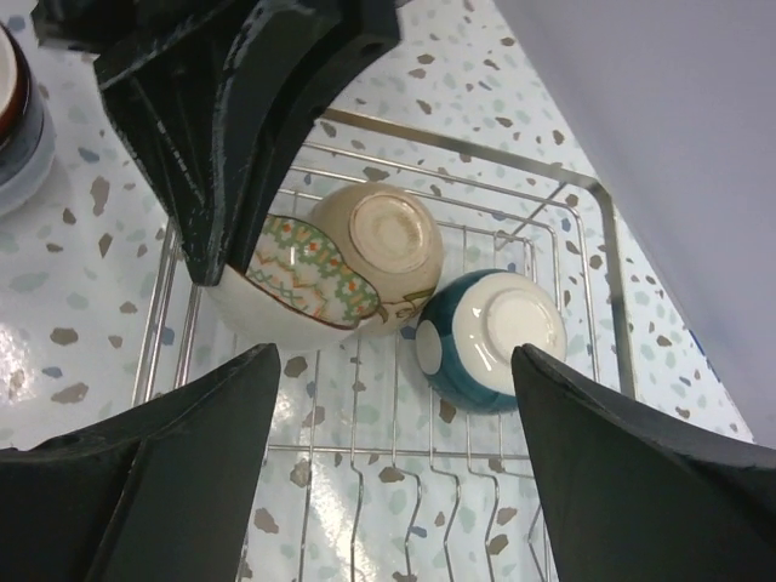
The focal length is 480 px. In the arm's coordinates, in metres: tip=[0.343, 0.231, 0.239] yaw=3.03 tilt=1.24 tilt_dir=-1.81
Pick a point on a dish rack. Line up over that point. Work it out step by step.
Dish rack: at (386, 484)
Spot straight below the gripper: (290, 418)
Error right in the picture ≈ 0.075 m
Error up in the picture ≈ -0.046 m
Picture right, in the arm's axes = (cos(yaw), sin(yaw)) = (cos(3.03), sin(3.03)) = (-0.994, 0.111)
Picture up, in the arm's axes = (-sin(yaw), cos(yaw)) = (-0.111, -0.994)
Move = error right × picture right + error up × picture up = 0.075 × (-0.994, 0.111) + (-0.046) × (-0.111, -0.994) = (-0.069, 0.054) m
Target = tip + move = (0.343, 0.231) + (-0.069, 0.054) = (0.274, 0.285) m
Distance to move = √((-0.069)² + 0.054²) = 0.088 m
Lined up already (within 0.02 m)? 0.088 ≥ 0.02, so no
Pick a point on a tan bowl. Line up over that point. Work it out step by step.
Tan bowl: at (386, 235)
Spot straight below the gripper: (290, 418)
Error right in the picture ≈ 0.043 m
Error up in the picture ≈ 0.113 m
Picture right, in the arm's axes = (cos(yaw), sin(yaw)) = (cos(3.03), sin(3.03)) = (-0.994, 0.111)
Picture up, in the arm's axes = (-sin(yaw), cos(yaw)) = (-0.111, -0.994)
Move = error right × picture right + error up × picture up = 0.043 × (-0.994, 0.111) + 0.113 × (-0.111, -0.994) = (-0.055, -0.108) m
Target = tip + move = (0.343, 0.231) + (-0.055, -0.108) = (0.288, 0.123) m
Distance to move = √((-0.055)² + (-0.108)²) = 0.121 m
Lined up already (within 0.02 m)? 0.121 ≥ 0.02, so no
